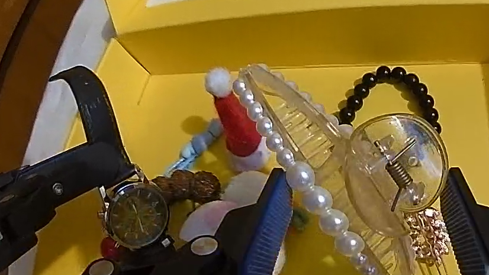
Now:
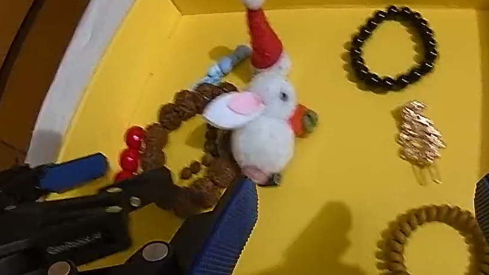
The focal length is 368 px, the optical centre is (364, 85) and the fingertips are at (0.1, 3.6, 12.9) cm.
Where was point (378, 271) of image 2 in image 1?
out of view
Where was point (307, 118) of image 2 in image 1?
[297, 217]
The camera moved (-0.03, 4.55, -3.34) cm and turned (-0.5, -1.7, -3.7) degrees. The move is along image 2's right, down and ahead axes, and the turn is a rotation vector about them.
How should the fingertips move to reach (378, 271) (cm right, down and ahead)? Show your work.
Match in image 1: out of view, so can't triangulate
Depth by eye ≈ 17.4 cm
Right of the camera ≈ 0.7 cm
Down from the camera ≈ 9.7 cm
Offset = (right, down, depth) − fingertips = (0.7, 9.7, 17.4) − (0.1, 3.6, 12.9) = (0.6, 6.1, 4.5) cm
Is that point where the fingertips would close? no
